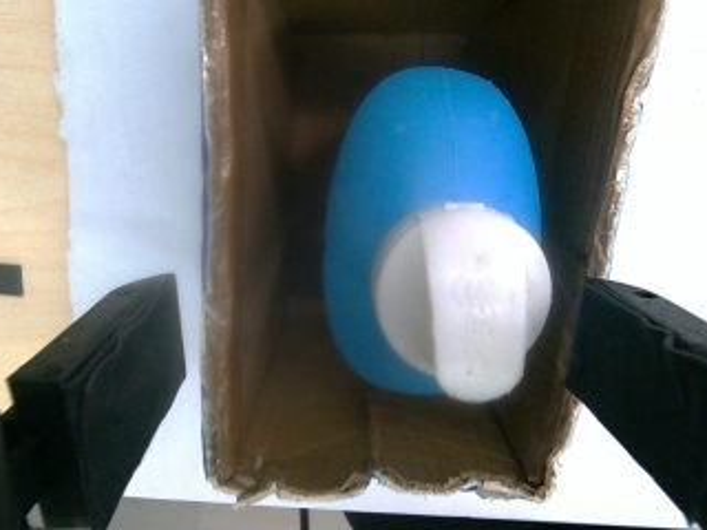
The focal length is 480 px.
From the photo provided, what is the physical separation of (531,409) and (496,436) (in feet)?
0.066

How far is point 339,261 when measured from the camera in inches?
4.67

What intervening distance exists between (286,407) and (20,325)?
24.0 centimetres

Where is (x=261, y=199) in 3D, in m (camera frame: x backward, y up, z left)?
(-0.168, 0.023, 0.032)

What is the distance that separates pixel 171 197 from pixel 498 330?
0.246 m

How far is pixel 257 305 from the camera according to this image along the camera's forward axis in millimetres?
171

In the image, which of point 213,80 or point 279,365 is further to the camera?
point 279,365

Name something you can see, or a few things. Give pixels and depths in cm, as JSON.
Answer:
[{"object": "blue bottle", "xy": [429, 177], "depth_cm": 10.8}]

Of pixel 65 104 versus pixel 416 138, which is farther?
pixel 65 104

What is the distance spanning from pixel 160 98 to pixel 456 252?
0.244m

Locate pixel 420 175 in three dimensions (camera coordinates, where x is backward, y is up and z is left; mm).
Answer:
(-109, 20, -15)

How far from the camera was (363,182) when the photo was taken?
4.48 inches

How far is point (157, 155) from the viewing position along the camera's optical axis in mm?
277

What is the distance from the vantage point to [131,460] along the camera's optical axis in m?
0.077

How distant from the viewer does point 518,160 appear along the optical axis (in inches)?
4.64

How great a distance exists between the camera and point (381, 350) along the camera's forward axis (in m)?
0.120

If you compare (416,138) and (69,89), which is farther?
(69,89)

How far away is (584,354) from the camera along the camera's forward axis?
0.308ft
